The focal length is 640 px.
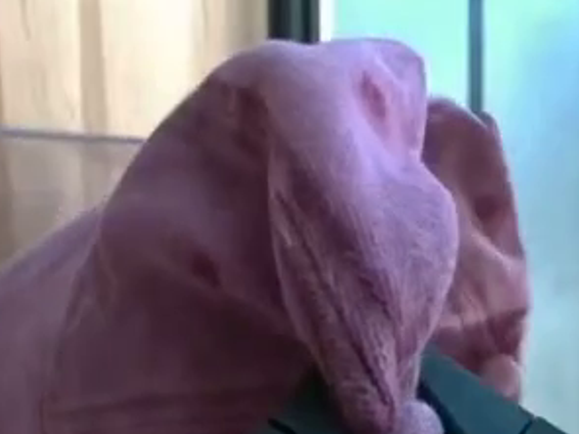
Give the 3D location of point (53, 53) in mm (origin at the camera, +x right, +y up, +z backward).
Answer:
(-96, 67, -270)

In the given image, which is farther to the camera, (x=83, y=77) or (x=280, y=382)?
(x=83, y=77)

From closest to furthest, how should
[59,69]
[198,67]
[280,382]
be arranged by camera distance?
1. [280,382]
2. [59,69]
3. [198,67]

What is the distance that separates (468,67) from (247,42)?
5.402 ft

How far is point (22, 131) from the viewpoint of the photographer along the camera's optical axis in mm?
262

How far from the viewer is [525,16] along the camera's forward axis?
2.035 meters

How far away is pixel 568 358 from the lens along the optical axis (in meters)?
2.192

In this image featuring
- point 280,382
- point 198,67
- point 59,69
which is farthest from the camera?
point 198,67

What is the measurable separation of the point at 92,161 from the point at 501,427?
0.788ft

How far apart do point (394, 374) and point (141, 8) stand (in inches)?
10.14

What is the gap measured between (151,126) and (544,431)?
25.4 cm

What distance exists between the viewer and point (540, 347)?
2.082 meters

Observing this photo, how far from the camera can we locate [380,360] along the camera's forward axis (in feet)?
0.249

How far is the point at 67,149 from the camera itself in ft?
0.894

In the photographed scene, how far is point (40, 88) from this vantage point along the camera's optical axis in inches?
10.49

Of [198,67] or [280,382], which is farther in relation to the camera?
[198,67]

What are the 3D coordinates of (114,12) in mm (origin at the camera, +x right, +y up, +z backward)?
(-76, 89, -286)

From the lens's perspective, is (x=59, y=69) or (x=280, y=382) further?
(x=59, y=69)

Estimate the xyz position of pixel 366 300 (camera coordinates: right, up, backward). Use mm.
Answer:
(10, -11, -79)

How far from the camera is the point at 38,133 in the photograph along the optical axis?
10.45 inches

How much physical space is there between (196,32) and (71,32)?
0.061 metres

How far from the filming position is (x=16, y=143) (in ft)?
0.853

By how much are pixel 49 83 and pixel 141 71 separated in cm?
4.2
